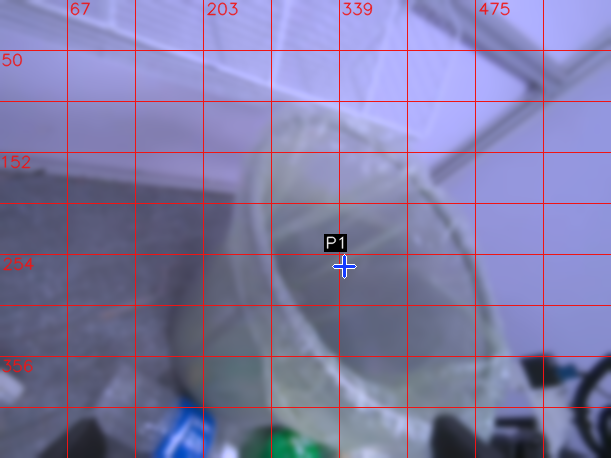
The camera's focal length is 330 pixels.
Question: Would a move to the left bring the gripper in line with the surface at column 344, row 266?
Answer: no

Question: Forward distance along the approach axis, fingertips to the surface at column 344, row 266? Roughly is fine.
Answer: approximately 31cm

